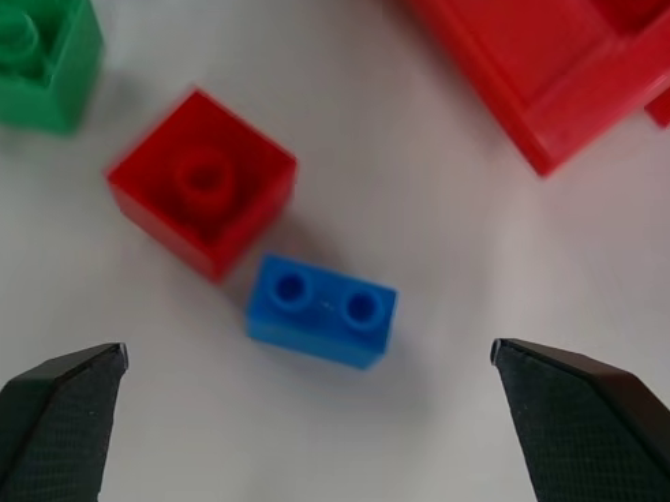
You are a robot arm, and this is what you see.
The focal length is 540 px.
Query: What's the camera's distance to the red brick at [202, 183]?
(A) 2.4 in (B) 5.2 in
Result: (B)
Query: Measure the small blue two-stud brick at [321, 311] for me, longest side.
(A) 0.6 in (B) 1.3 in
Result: (B)
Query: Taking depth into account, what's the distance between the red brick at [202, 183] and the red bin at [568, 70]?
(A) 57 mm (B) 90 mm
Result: (B)
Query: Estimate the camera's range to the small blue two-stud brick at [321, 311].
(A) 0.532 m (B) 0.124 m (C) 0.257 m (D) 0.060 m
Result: (B)
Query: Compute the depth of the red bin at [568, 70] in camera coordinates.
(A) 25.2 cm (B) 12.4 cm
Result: (B)
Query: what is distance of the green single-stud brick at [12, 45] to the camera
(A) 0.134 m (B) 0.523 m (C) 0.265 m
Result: (A)
